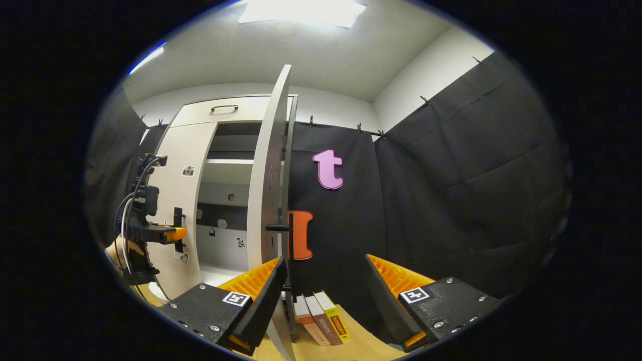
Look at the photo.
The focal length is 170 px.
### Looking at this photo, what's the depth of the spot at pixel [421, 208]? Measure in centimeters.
Approximately 76.6 centimeters.

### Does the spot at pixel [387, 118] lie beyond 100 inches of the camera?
No.

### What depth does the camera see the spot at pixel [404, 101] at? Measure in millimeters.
It's roughly 1601 millimeters from the lens.

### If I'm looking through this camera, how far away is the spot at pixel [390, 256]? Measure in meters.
I'd estimate 0.881 meters.

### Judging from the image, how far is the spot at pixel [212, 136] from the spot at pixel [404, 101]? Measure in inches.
It comes to 82.8 inches.

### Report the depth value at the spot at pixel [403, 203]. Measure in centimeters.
I'd say 91.3 centimeters.

